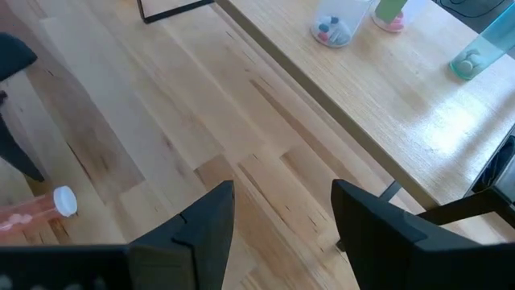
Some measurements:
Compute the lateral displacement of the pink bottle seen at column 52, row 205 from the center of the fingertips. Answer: Left: 20.5 centimeters.
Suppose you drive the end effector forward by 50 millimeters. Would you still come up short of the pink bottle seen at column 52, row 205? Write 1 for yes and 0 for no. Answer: 1
